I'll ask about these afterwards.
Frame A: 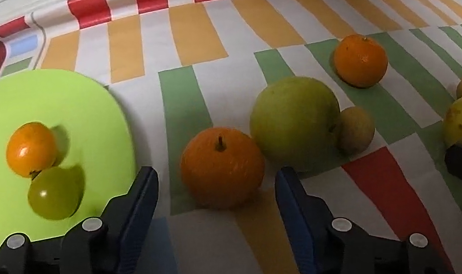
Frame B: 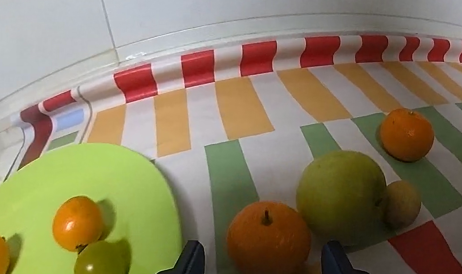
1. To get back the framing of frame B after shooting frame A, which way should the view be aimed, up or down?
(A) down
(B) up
B
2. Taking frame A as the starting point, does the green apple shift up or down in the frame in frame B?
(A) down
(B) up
A
